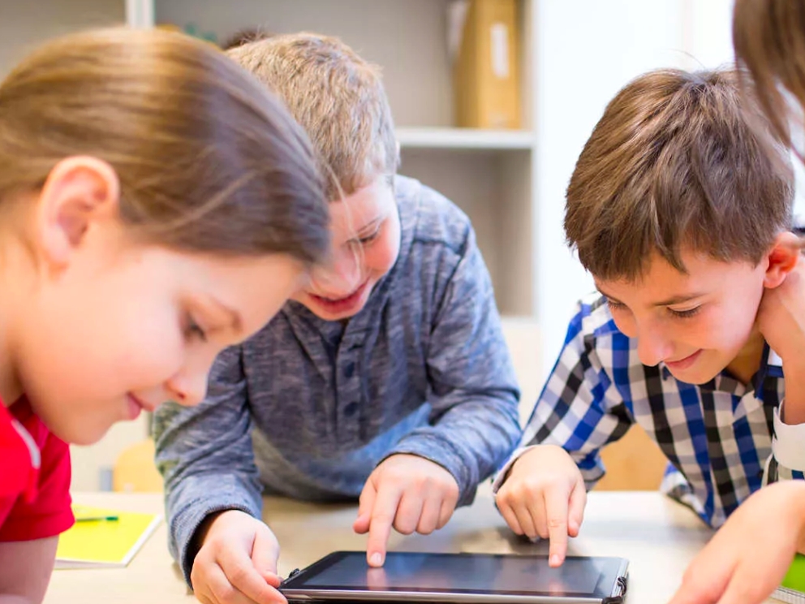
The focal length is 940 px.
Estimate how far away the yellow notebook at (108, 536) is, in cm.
98.8
